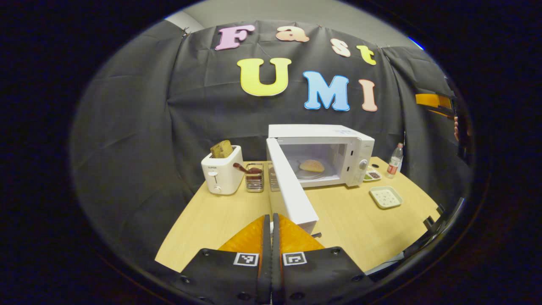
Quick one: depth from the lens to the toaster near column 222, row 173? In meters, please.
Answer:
0.487 meters
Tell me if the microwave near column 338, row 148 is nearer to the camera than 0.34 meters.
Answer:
No
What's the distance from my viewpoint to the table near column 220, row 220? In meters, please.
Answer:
0.402 meters
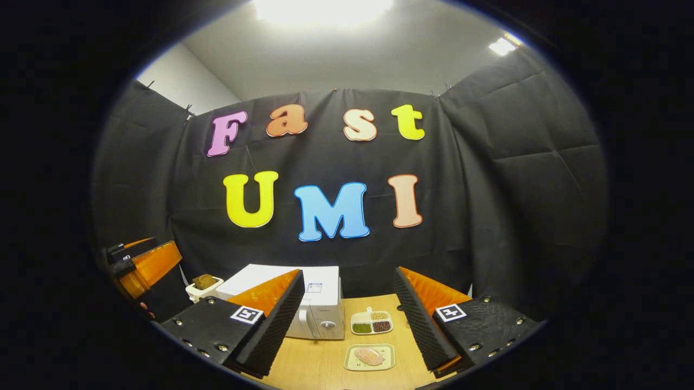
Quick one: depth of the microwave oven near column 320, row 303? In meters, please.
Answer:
0.379 meters
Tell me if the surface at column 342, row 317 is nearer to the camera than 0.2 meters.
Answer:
No
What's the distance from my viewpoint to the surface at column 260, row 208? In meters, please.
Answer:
0.756 meters
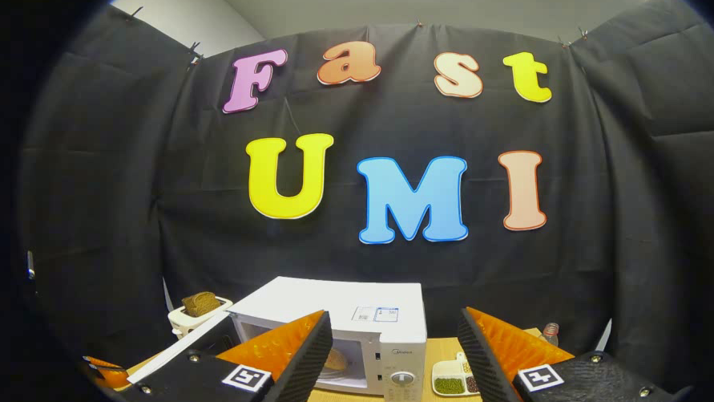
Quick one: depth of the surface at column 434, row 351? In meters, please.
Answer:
0.571 meters
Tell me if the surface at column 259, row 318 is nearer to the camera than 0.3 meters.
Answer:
No
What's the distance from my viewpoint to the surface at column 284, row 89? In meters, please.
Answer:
0.833 meters
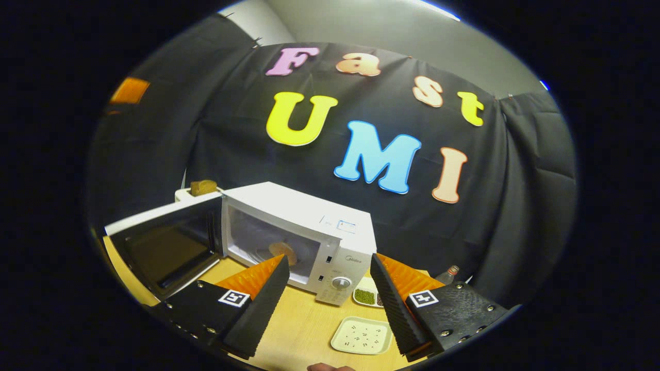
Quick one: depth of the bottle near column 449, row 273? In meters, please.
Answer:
0.291 meters
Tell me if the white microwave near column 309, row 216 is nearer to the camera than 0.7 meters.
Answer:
Yes
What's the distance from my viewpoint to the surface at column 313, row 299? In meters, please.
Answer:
0.364 meters
